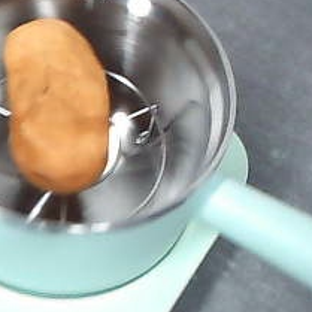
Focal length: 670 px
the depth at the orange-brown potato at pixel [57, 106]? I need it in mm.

approximately 307 millimetres

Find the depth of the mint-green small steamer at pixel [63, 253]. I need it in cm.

approximately 29.4 centimetres

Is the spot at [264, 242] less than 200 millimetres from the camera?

no

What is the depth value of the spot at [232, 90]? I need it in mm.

approximately 316 millimetres

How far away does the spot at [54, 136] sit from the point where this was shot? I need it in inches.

approximately 11.9 inches

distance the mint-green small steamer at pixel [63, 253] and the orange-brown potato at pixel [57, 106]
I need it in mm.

approximately 67 millimetres

